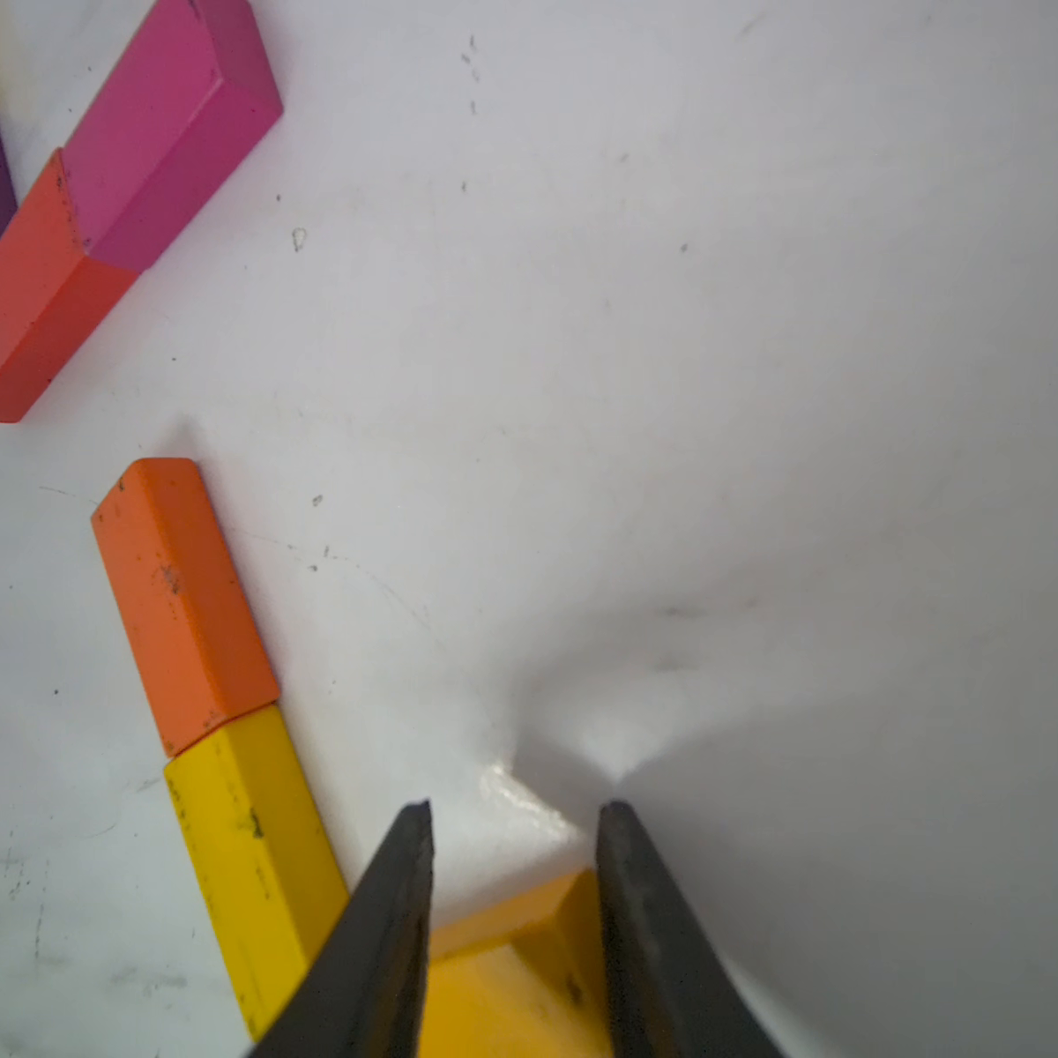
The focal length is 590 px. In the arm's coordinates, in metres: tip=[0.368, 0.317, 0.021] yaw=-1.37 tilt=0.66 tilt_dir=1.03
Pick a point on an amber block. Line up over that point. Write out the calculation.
Amber block: pixel (518, 953)
Where the gripper would land: (542, 816)
Error right in the image ≈ 0.005 m, ignoring height (the point only appears left of the landing spot because of the viewpoint)
Error up in the image ≈ -0.011 m
Image right, in the arm's axes = (cos(yaw), sin(yaw)) = (cos(-1.37), sin(-1.37)) = (0.199, -0.980)
Image up, in the arm's axes = (-sin(yaw), cos(yaw)) = (0.980, 0.199)
Move = error right × image right + error up × image up = 0.005 × (0.199, -0.980) + (-0.011) × (0.980, 0.199) = (-0.010, -0.007) m
New position = tip + move = (0.368, 0.317) + (-0.010, -0.007) = (0.358, 0.310) m
Distance to move = √((-0.010)² + (-0.007)²) = 0.012 m
Lined up to begin with (within 0.02 m)? 0.012 < 0.02, so yes
